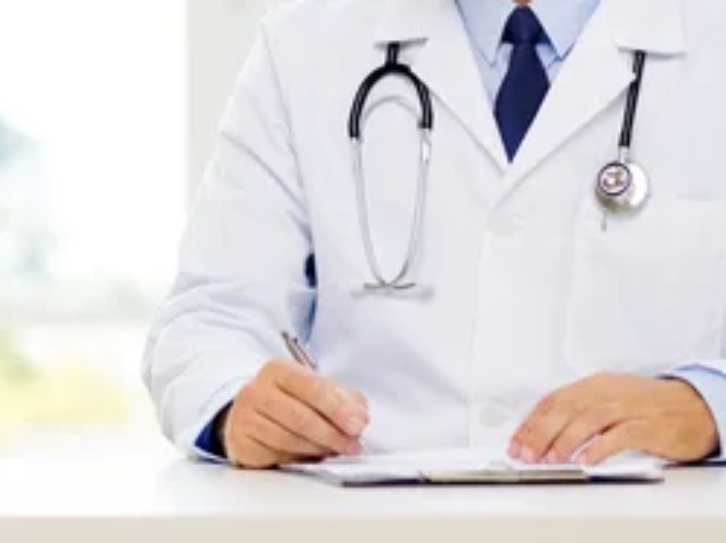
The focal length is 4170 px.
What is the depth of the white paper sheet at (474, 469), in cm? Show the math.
Edge pixels: (284, 467), (664, 467)
Physical size ≈ 24.6 cm
Apparent size = 664 − 284 = 380 px
Depth = focal length × physical size ÷ apparent size = 4170 × 24.6 ÷ 380 = 270.0 cm
